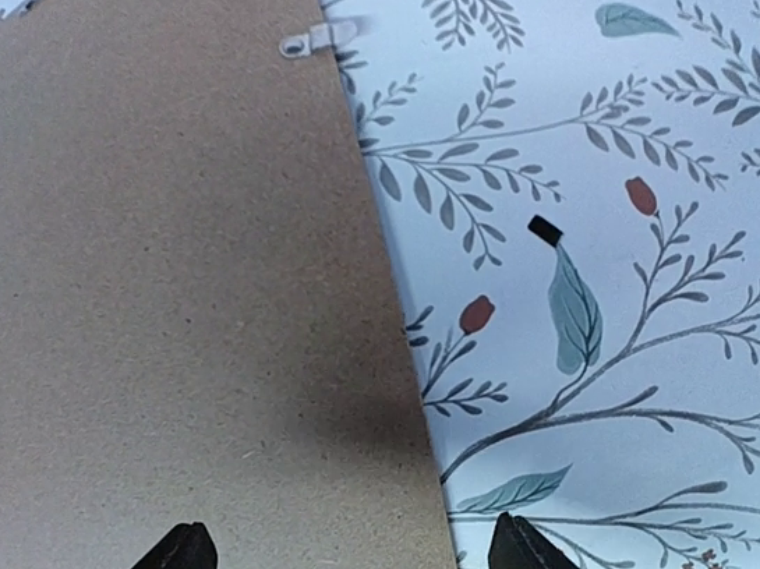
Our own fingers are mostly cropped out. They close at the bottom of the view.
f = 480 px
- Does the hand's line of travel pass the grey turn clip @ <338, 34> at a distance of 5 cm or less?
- No
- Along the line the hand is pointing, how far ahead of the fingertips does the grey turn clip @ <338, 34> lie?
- 0.083 m
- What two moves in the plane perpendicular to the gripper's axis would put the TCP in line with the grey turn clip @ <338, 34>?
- Left 0.002 m, up 0.106 m
